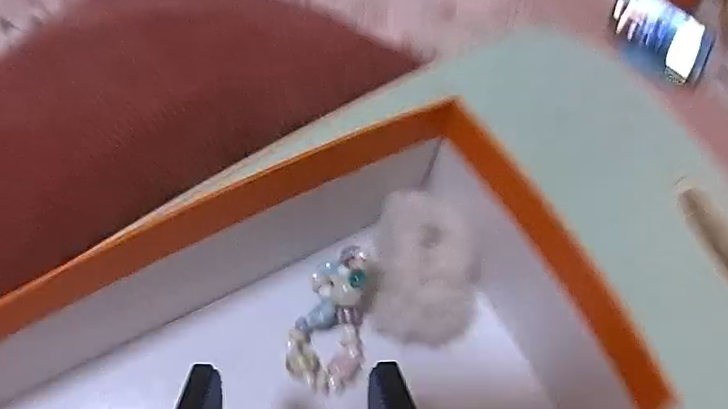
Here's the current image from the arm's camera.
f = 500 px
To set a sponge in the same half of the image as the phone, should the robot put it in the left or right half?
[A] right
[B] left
A
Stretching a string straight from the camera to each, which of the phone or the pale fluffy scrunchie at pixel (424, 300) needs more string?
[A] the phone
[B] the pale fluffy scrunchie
A
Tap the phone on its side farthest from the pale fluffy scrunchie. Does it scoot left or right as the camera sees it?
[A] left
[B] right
A
